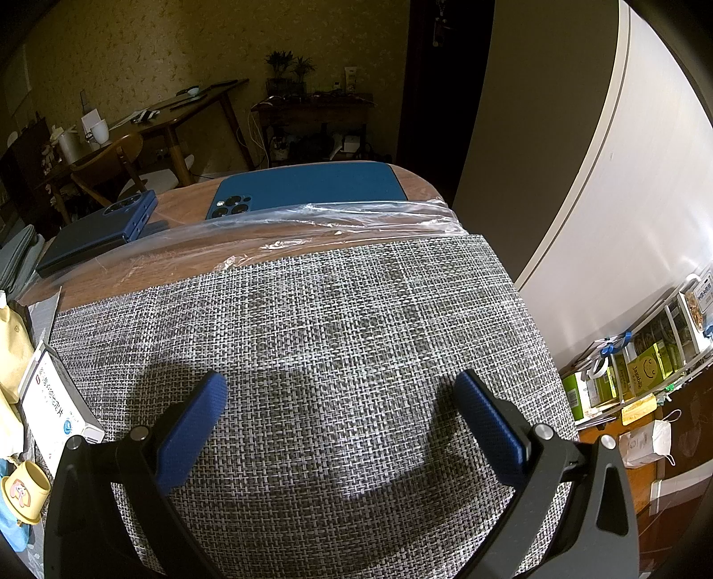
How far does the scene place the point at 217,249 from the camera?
0.157 metres

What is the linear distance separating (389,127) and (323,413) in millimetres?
1598

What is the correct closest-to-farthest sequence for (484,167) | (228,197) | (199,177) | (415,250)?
(415,250)
(228,197)
(484,167)
(199,177)

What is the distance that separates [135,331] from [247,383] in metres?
0.082

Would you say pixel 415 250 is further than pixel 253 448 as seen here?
Yes

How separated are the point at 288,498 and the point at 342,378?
0.056 meters

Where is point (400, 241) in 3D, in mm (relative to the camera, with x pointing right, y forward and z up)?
(35, 161, 36)

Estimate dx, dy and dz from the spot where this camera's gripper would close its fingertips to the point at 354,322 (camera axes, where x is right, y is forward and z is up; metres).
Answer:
(0.004, 0.001, 0.026)

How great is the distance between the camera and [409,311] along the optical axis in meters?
0.133

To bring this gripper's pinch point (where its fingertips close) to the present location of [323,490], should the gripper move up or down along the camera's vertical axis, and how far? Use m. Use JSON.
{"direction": "down", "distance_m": 0.036}

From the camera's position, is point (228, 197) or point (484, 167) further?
point (484, 167)

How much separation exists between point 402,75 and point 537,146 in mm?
1241

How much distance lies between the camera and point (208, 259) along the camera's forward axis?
15.3 centimetres

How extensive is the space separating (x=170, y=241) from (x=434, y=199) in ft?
0.612

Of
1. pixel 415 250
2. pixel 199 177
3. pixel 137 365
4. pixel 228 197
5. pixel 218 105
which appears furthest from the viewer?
pixel 199 177

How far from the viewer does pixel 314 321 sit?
0.130m

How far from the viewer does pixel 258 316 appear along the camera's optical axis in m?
0.132

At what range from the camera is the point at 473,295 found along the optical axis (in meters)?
0.138

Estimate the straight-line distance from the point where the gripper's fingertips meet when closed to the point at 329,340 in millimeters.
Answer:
20

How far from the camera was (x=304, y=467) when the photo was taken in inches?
3.63

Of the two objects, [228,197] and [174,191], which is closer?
[228,197]

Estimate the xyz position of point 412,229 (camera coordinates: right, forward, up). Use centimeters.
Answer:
(4.4, 16.6, 4.5)

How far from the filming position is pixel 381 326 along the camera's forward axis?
0.422 ft

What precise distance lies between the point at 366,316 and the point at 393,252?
0.047m

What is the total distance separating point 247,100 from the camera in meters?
1.174

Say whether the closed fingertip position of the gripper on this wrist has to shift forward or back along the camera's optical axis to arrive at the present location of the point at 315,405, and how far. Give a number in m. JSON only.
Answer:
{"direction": "back", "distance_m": 0.022}

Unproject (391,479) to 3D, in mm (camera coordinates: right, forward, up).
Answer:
(19, 89, -70)
